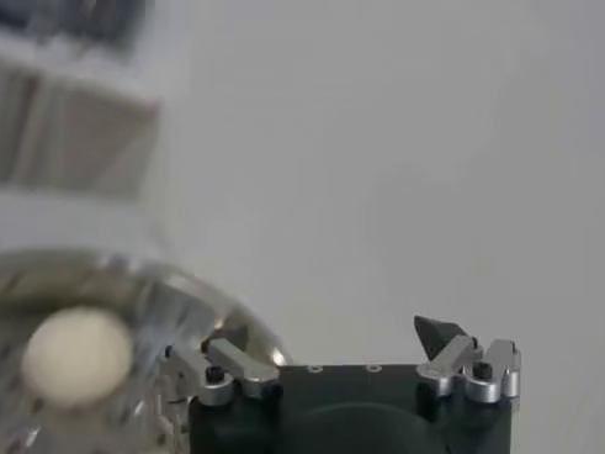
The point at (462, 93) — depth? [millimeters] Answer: ~449 millimeters
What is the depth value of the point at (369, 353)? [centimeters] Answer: ~49.0 centimeters
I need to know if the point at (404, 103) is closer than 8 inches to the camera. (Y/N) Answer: N
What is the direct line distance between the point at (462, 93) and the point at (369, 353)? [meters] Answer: ~0.320 meters
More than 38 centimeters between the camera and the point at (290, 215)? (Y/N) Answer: Y
